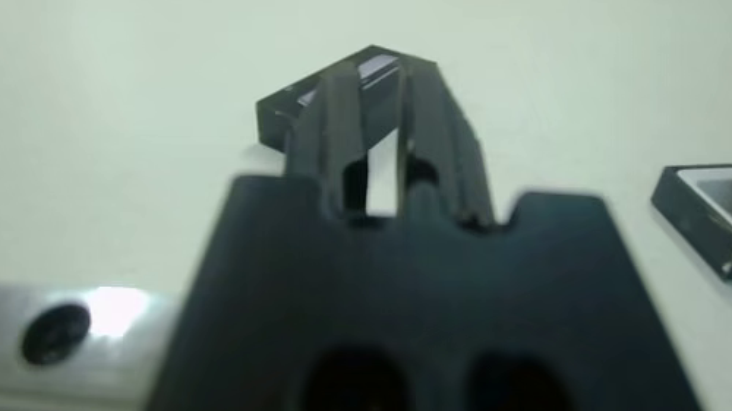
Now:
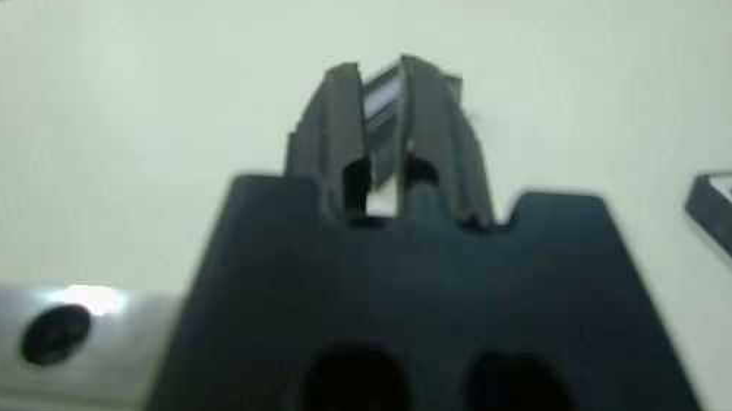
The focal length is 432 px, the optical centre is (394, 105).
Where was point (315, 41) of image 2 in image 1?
[294, 25]
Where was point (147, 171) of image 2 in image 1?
[107, 149]
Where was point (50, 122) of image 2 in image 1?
[11, 95]
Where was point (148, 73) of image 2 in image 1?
[118, 51]
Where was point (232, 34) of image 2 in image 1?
[209, 15]
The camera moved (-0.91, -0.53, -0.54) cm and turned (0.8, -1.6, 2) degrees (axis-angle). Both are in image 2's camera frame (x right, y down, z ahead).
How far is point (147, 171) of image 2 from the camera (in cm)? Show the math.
Same point in image 1: (107, 149)
Lens distortion: small
With the camera's turn undone = (107, 149) rotated by (-0.8, 1.6, -2) degrees = (125, 164)
Disparity in x = 125 - 147 = -22 px
Pixels from centre = 125 - 394 = -269 px
Depth = (focal length × move right - pixels from centre × move ahead) / disparity = (432 × (-0.91) - (-269) × (-0.54)) / (-22) = (-393.12 - 145.26) / (-22) = -538.38 / (-22) = 24.5 cm
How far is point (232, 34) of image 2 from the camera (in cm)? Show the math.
Same point in image 1: (209, 15)
Lens distortion: small
With the camera's turn undone = (209, 15) rotated by (-0.8, 1.6, -2) degrees = (221, 28)
Disparity in x = 221 - 232 = -11 px
Pixels from centre = 221 - 394 = -173 px
Depth = (focal length × move right - pixels from centre × move ahead) / disparity = (432 × (-0.91) - (-173) × (-0.54)) / (-11) = (-393.12 - 93.42) / (-11) = -486.54 / (-11) = 44.2 cm
